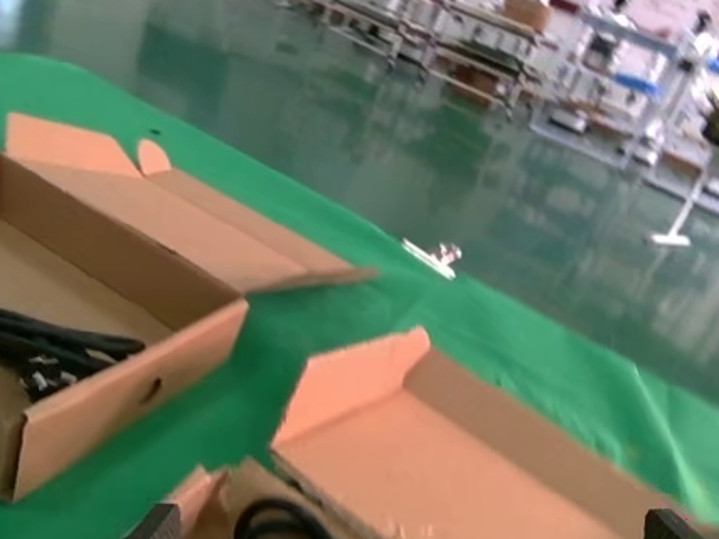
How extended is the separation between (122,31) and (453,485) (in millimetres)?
4143

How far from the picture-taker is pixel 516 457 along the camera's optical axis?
1.508 ft

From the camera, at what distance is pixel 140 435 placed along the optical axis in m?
0.39

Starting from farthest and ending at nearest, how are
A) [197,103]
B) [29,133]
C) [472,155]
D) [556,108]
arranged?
[556,108], [472,155], [197,103], [29,133]

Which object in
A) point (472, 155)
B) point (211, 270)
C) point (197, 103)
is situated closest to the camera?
point (211, 270)

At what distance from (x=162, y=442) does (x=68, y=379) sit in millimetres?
63

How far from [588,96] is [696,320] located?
2525 millimetres

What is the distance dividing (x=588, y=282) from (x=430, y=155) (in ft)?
4.06

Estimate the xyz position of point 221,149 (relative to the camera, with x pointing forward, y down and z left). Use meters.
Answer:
(0.831, -0.151, 0.172)

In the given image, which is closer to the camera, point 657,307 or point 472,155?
point 657,307

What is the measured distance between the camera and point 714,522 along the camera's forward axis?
464mm

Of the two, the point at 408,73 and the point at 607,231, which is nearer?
the point at 607,231

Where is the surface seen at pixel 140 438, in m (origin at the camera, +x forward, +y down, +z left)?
(0.387, 0.097, 0.125)

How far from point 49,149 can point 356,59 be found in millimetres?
4761

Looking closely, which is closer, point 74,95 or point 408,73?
point 74,95

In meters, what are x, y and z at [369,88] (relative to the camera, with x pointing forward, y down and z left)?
(4.464, -1.232, -0.072)

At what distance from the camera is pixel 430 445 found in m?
0.44

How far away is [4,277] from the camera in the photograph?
47.3 cm

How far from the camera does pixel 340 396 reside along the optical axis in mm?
423

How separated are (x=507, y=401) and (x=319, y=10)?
5807 millimetres

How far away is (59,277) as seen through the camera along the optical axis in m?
0.49

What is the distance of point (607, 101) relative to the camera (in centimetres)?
467.4

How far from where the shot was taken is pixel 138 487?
0.36 metres
